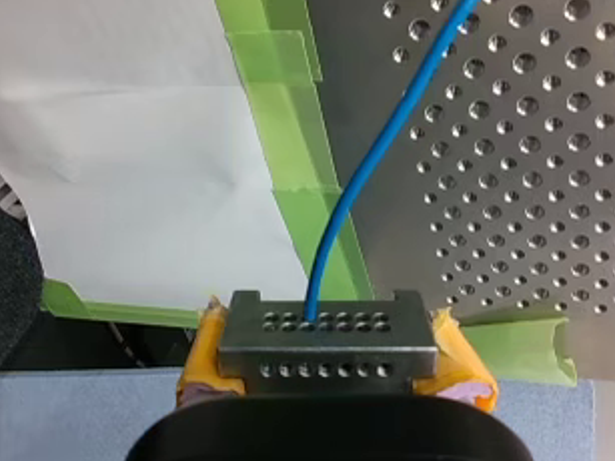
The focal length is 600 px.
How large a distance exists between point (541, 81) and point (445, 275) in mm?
136

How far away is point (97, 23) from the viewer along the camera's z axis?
0.317 metres

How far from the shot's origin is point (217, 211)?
381mm

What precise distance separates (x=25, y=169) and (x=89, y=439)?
250mm

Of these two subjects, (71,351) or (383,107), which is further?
(71,351)

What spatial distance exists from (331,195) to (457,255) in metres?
0.078

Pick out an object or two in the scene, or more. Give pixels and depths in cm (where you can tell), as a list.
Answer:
- green tape (299, 141): 31.6 cm
- blue cable (369, 171)

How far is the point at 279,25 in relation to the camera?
274 mm

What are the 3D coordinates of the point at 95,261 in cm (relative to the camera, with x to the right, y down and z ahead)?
(-17.1, 2.5, 48.9)

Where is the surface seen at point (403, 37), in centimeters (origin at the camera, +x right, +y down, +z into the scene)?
(4.1, -8.2, 25.8)

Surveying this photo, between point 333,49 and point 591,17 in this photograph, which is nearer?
point 591,17

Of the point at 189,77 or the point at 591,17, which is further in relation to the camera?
the point at 189,77

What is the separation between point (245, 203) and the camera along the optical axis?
36.5 centimetres

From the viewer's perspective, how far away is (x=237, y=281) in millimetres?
428

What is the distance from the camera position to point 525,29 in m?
0.239

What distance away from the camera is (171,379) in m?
0.473

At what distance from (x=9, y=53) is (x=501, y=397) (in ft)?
1.277

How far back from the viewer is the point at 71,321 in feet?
2.702
